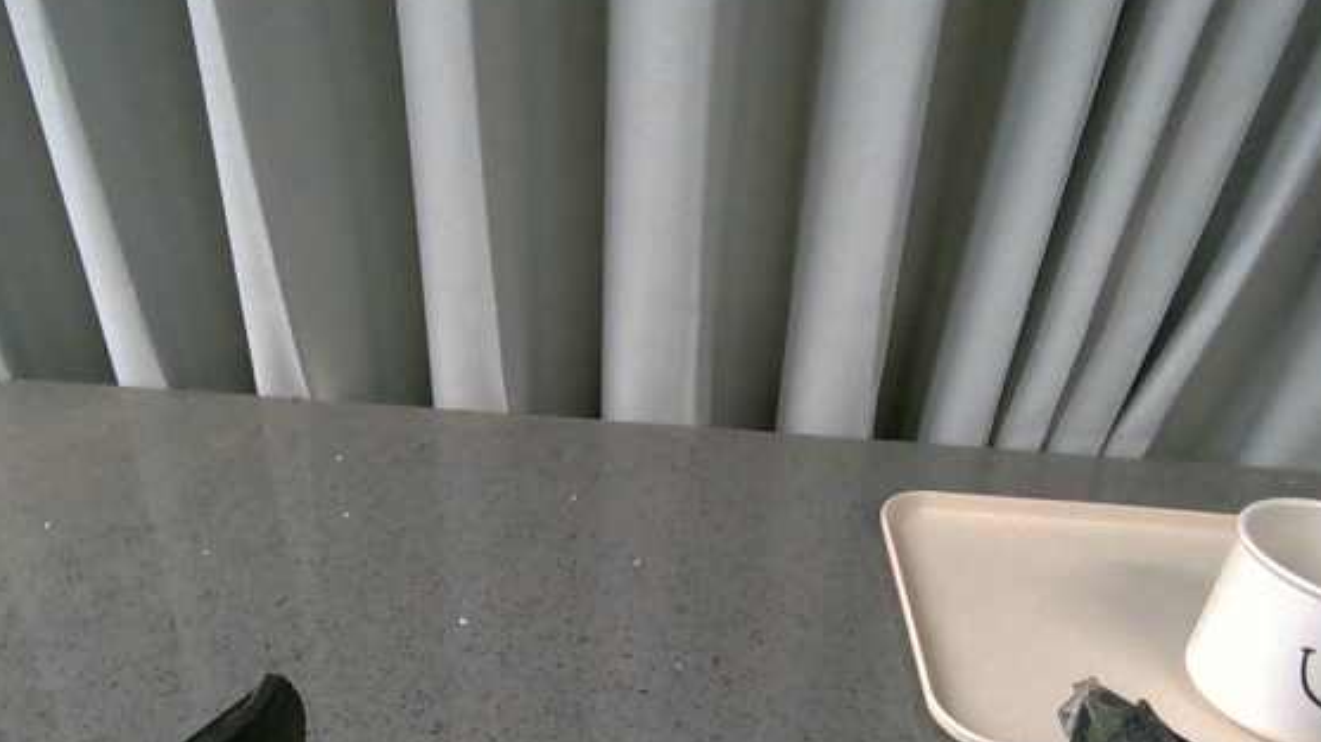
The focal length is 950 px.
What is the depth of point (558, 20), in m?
0.577
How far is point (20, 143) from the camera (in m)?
0.661
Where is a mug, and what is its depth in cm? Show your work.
Position in the image: (1284, 655)
Endpoints: (1270, 501), (1270, 740)
Size in pixels = 740 - 501 = 239 px
Physical size ≈ 11.0 cm
Distance from the camera = focal length · physical size / size in pixels = 950 · 11.0 / 239 = 43.7 cm
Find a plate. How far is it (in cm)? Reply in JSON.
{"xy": [1047, 619], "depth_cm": 50.3}
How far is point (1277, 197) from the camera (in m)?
0.552
